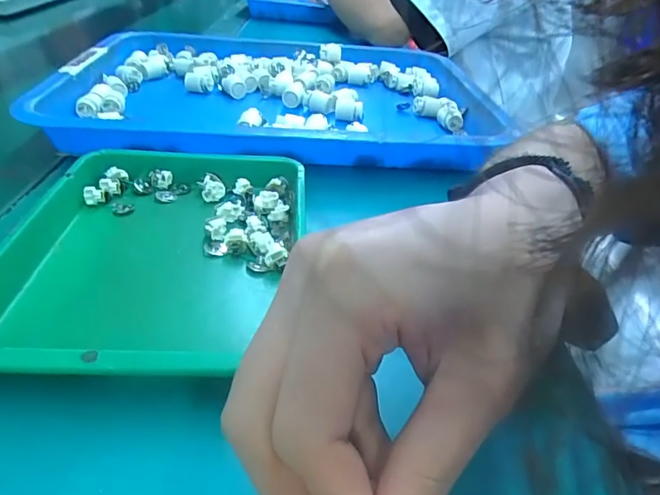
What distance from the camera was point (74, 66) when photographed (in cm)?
47.6

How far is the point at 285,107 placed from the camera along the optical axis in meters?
0.520

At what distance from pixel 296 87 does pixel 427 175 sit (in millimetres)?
173

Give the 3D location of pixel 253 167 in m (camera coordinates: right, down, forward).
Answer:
(-0.058, -0.061, 0.375)

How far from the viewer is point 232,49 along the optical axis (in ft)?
2.051

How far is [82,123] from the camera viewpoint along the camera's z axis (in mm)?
376

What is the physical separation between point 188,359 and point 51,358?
0.056m

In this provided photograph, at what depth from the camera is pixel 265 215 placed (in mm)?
329

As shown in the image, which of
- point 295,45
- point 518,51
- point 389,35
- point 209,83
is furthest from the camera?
point 518,51

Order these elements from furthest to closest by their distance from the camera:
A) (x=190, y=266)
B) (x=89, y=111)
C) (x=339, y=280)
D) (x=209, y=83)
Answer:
(x=209, y=83) → (x=89, y=111) → (x=190, y=266) → (x=339, y=280)

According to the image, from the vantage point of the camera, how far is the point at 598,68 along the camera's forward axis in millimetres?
923

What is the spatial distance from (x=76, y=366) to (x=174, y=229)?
135 millimetres

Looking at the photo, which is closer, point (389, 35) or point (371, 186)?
point (371, 186)

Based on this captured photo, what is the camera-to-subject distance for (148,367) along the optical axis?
20.7 centimetres

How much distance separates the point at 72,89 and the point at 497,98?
0.762 meters

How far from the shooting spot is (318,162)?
16.75 inches

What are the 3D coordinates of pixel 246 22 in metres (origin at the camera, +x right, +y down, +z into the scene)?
(-0.152, -0.411, 0.896)

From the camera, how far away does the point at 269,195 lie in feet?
1.093

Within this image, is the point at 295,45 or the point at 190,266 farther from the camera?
the point at 295,45

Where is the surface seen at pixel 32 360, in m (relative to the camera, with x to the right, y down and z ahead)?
(-0.124, 0.047, 0.203)

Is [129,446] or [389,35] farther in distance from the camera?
[389,35]

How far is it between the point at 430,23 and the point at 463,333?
748mm

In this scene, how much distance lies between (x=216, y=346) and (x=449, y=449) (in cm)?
14.6
